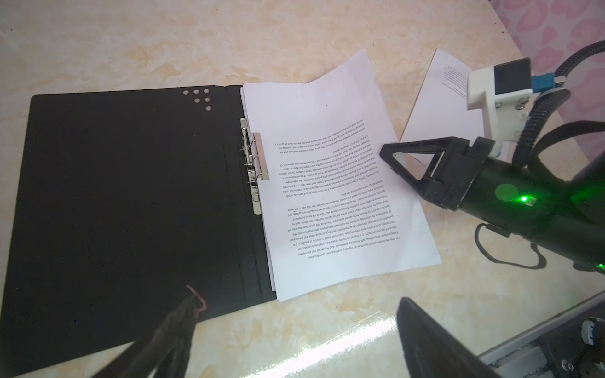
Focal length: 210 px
### In a mirrored copy of this image, which would be further right, the folder at column 131, row 196 or the spine clip at column 254, row 164?
[A] the spine clip
[B] the folder
B

### Which direction in the camera image, left or right, would you advise sending the gripper so it ends up farther from the folder at column 131, row 196?
[A] right
[B] left
A

### A gripper heading camera-right to come level with the spine clip at column 254, row 164 halts here. Which error is this, stopped short or overshot?
[A] overshot
[B] stopped short
A

